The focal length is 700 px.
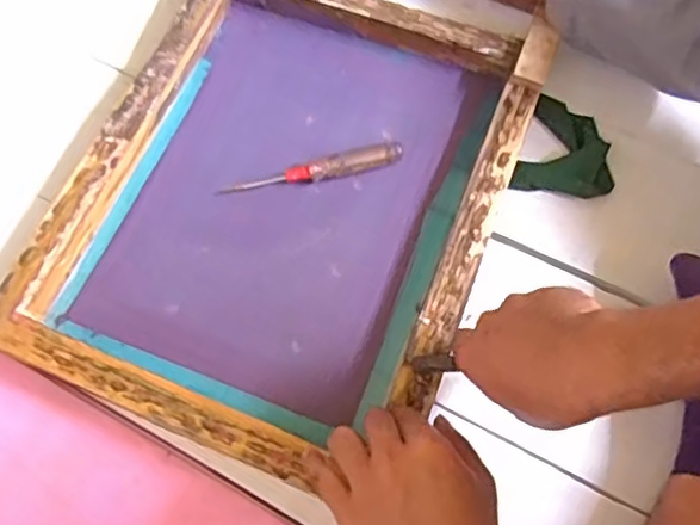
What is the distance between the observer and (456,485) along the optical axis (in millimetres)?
436

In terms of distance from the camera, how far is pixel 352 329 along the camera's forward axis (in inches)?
23.63

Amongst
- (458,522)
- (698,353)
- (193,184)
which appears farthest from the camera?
(193,184)

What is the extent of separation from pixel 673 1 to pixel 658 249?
0.205m

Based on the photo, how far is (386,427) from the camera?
473 mm

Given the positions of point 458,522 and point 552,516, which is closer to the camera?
point 458,522

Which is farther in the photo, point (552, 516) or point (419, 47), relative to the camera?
point (419, 47)

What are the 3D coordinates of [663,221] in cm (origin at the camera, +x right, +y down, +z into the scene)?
(27.5, -3.6, 63.7)

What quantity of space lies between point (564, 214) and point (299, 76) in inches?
11.19

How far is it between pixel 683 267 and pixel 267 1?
457mm

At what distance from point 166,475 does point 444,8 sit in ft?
1.733

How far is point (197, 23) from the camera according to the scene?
0.658 meters

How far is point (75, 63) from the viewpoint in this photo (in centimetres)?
70.9

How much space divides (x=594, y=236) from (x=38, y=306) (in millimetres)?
479

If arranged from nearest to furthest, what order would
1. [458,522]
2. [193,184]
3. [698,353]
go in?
[698,353]
[458,522]
[193,184]

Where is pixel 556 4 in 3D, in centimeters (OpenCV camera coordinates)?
(18.5, -23.3, 64.6)

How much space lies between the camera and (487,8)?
71.9 centimetres

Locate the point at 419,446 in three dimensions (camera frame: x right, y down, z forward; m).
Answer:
(0.043, 0.116, 0.444)

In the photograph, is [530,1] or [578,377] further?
[530,1]

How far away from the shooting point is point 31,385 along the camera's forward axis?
0.561 meters

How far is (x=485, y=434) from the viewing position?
1.847ft

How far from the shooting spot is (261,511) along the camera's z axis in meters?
0.538

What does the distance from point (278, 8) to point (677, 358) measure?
51.4 cm
